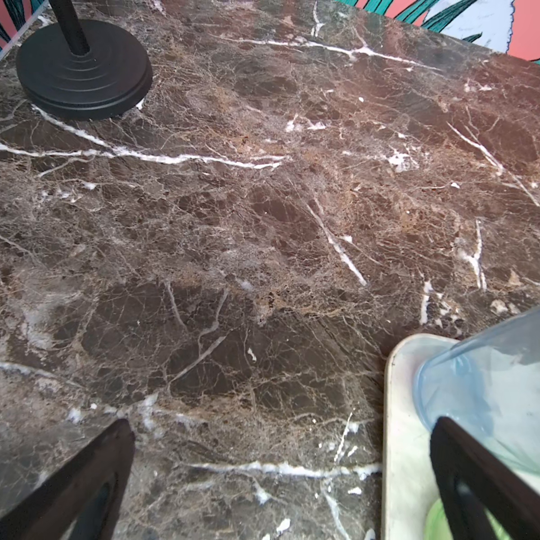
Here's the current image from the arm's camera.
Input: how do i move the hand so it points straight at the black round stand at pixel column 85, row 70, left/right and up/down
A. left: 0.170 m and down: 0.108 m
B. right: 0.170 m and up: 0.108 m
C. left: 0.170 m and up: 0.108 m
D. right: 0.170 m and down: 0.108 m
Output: C
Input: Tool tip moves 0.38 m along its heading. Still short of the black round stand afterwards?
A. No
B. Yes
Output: A
